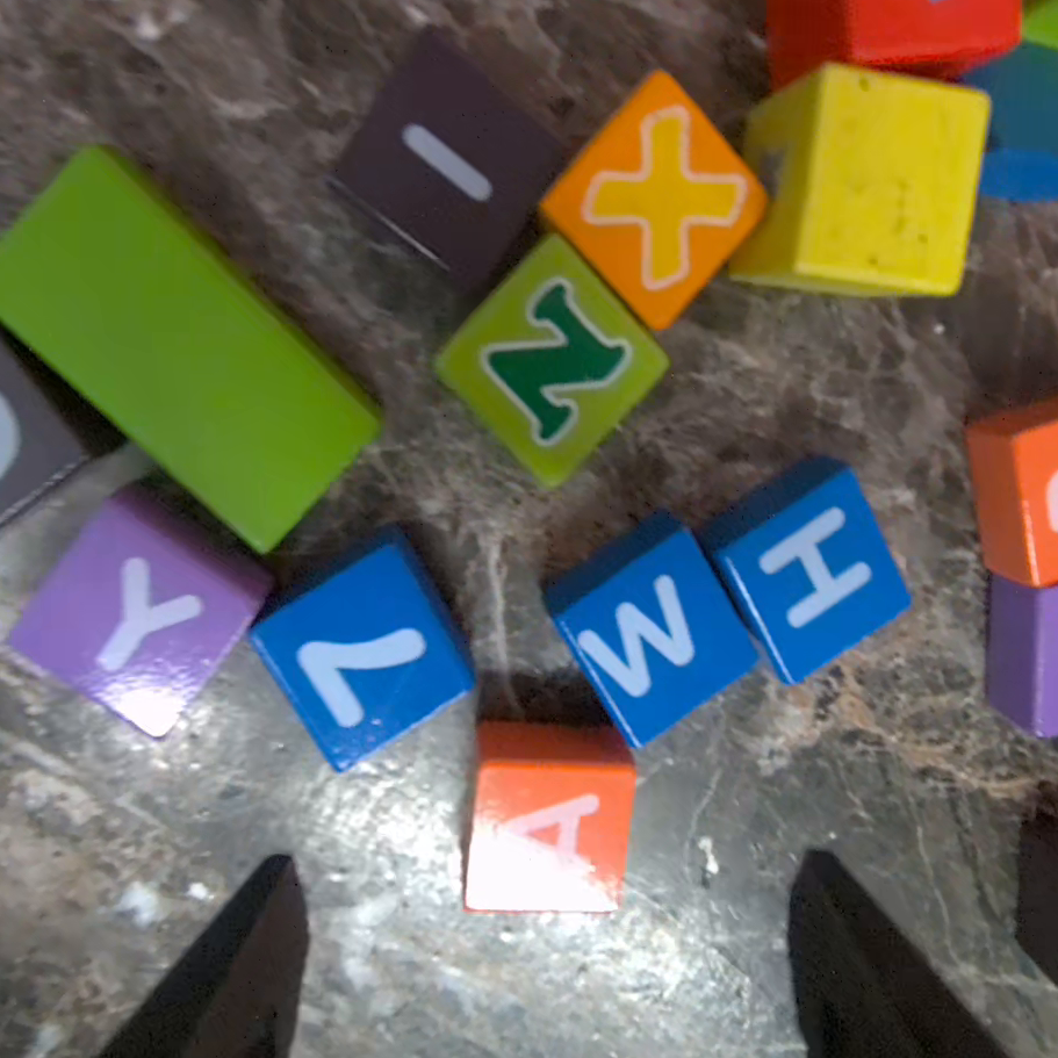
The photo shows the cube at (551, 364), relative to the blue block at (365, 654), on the right.
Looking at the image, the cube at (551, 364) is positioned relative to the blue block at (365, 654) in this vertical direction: up.
